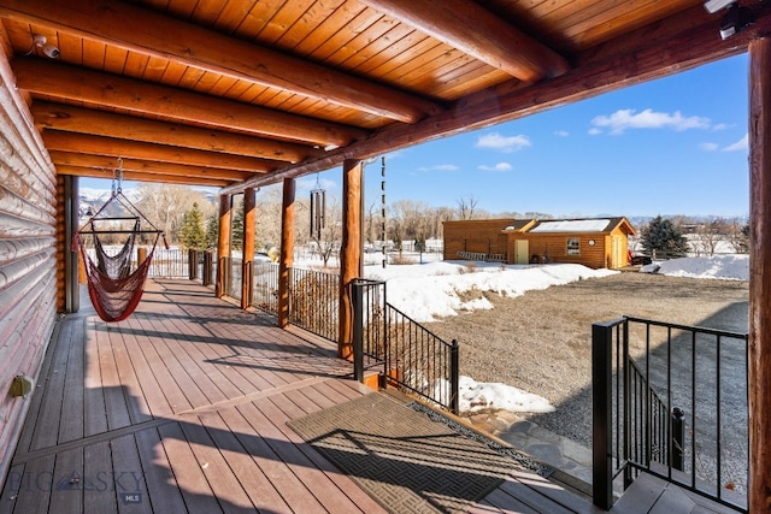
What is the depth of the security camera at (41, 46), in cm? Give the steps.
Opposite edges: (27, 51), (60, 56)
Physical span ≈ 19.5 cm
Span in the image = √((60 - 27)² + (56 - 51)²) = 33 px
Focal length ≈ 370 px
Depth = focal length · physical span / span in the image = 370 · 19.5 / 33 = 218.6 cm
